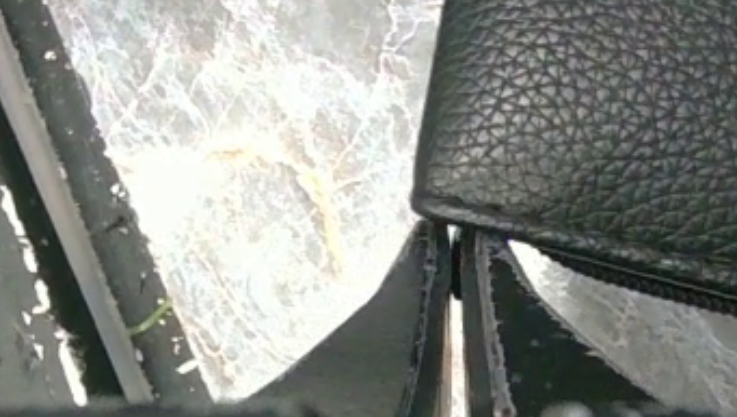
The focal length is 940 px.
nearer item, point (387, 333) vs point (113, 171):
point (387, 333)
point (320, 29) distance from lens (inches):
8
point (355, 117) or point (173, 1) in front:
point (355, 117)
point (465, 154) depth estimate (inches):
5
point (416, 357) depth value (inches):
4
